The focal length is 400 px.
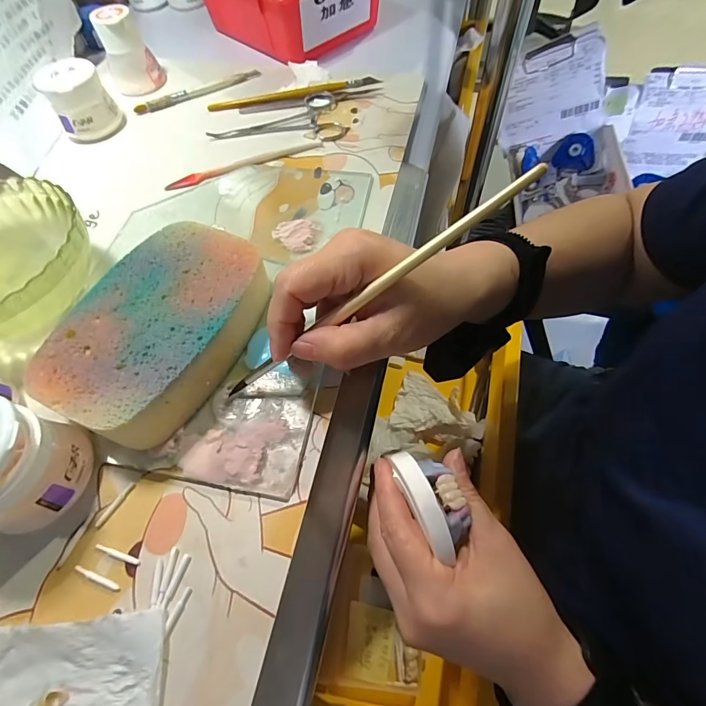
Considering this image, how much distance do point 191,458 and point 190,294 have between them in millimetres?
92

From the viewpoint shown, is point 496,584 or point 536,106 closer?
point 496,584

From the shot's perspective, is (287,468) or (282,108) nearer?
(287,468)

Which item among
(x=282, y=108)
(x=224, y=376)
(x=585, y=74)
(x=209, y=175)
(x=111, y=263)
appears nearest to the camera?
(x=224, y=376)

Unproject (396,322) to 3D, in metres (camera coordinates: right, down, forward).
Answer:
(0.021, -0.015, 0.192)

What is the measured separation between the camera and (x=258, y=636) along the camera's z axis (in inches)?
6.83

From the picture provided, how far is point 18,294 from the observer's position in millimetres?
219

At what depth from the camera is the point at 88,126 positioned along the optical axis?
14.35 inches

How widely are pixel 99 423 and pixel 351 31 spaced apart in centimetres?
49.3

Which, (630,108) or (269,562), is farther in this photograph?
(630,108)

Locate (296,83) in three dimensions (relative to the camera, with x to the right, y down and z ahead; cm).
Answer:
(-5.6, -27.1, 39.8)

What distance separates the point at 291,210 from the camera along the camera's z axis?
1.018 feet

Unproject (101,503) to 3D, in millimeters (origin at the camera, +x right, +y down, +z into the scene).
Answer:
(-130, 78, 206)

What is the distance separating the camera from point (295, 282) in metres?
0.183

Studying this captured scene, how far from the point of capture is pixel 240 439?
21.3 centimetres

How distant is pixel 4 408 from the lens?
17.3 cm

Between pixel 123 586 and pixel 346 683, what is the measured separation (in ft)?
0.728

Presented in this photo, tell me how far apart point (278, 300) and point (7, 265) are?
0.219m

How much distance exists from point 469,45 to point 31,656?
741 mm

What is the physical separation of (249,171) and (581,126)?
1.894 feet

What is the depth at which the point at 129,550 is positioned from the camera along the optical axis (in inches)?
7.63

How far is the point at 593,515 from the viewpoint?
264mm

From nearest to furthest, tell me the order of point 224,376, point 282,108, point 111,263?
1. point 224,376
2. point 111,263
3. point 282,108
